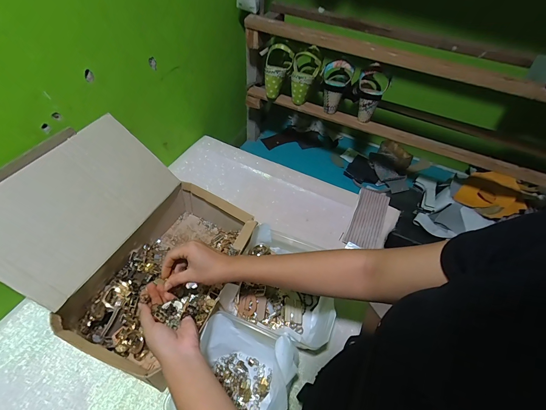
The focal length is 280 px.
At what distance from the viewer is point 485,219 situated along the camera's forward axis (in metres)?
0.844

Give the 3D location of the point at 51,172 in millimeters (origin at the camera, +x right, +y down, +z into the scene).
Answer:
(-375, -55, 470)

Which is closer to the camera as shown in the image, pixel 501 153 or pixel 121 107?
pixel 121 107

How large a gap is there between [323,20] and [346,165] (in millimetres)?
471

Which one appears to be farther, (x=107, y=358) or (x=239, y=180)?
(x=239, y=180)

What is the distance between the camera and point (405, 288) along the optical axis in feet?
1.021

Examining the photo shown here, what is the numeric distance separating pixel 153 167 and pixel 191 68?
1.188ft

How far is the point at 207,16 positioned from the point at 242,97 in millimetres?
318

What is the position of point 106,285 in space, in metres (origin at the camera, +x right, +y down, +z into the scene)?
(-0.314, 0.152, 0.522)

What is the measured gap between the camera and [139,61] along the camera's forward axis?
0.582 m

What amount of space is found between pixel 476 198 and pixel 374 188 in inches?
12.16

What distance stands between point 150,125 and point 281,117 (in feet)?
2.231

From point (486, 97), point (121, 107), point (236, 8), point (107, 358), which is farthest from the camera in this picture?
point (486, 97)

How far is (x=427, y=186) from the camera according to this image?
3.191 feet

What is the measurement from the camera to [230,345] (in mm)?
494

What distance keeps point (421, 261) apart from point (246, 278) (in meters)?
0.241

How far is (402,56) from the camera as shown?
0.652m

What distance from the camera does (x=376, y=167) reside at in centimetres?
102.3

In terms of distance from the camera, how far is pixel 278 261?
41.7 centimetres

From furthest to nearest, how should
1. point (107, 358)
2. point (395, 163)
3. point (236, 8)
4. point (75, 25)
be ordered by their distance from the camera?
1. point (395, 163)
2. point (236, 8)
3. point (75, 25)
4. point (107, 358)

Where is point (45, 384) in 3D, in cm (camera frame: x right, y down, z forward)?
(-37.3, 29.4, 45.6)

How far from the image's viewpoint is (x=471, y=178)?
895mm

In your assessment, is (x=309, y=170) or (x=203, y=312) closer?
(x=203, y=312)
